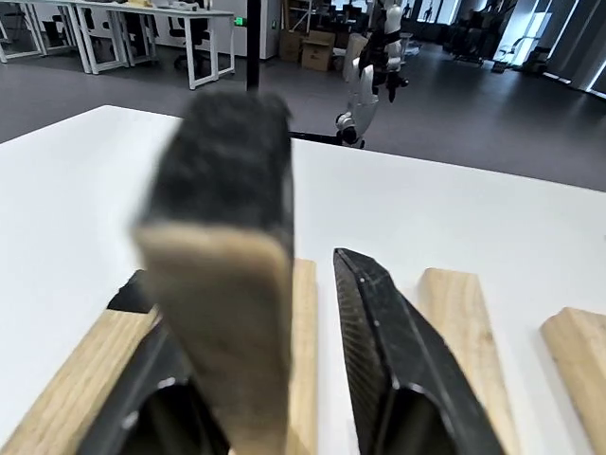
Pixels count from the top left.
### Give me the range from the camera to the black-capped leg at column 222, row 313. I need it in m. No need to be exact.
0.04 meters

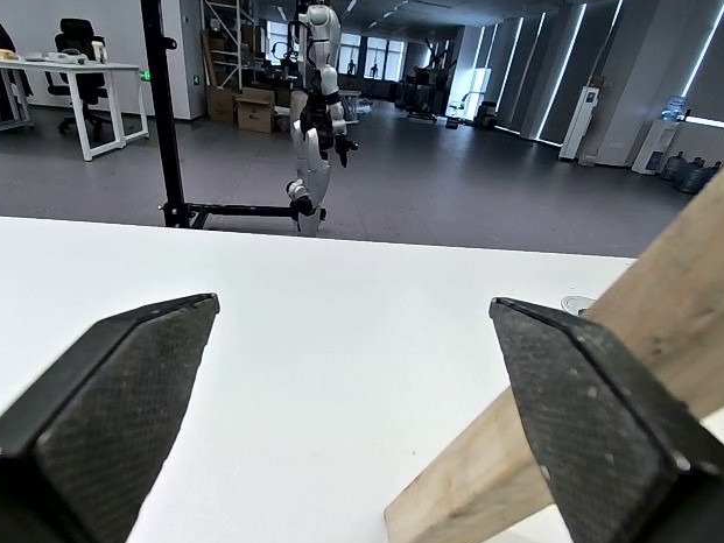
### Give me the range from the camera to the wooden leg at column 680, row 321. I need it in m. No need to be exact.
0.07 meters

